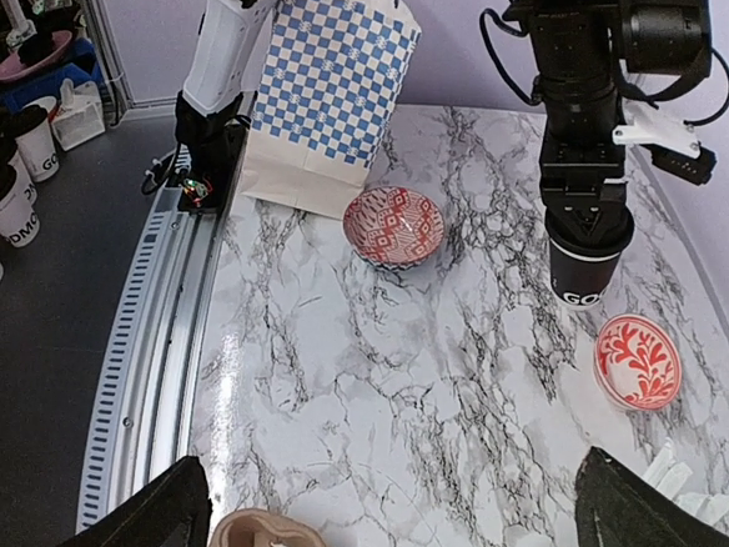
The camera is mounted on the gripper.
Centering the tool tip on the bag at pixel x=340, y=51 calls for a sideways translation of 0.048 m left.
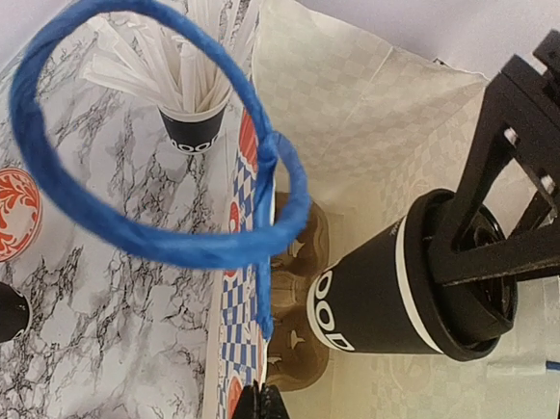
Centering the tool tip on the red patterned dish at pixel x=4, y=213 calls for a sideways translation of 0.328 m left.
